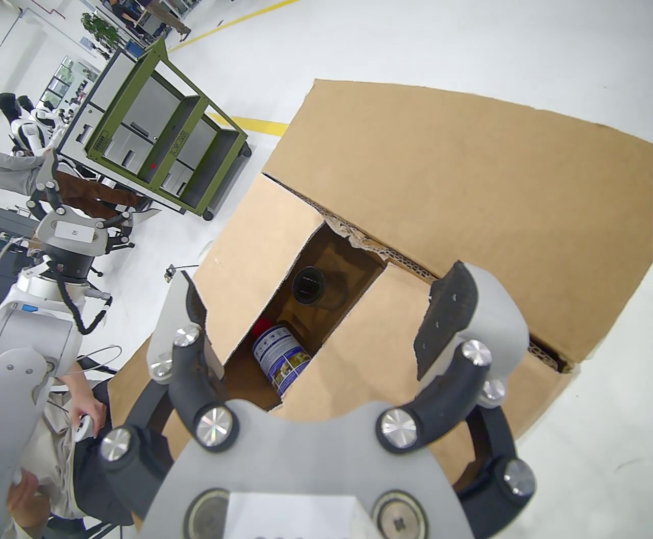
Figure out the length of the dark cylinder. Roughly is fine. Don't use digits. eight centimetres
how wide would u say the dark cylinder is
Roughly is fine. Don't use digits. five centimetres
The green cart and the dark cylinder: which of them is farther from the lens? the green cart
